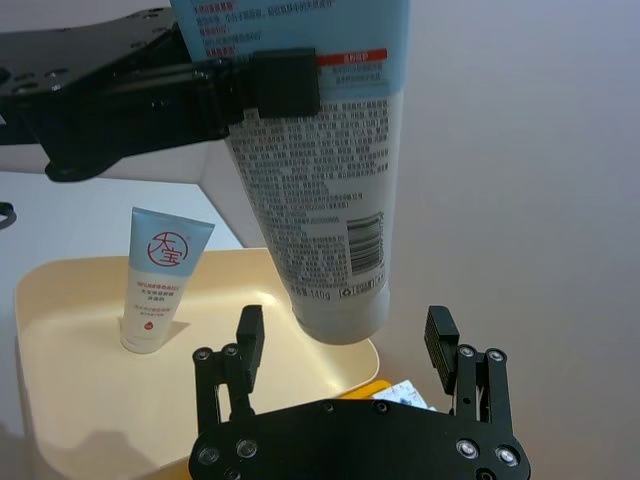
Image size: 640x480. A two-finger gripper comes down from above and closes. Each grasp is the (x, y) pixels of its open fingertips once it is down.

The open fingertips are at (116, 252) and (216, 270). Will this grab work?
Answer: No

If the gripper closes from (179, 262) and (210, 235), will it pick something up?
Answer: Yes

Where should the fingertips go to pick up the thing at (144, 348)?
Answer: [[121, 234], [212, 254]]

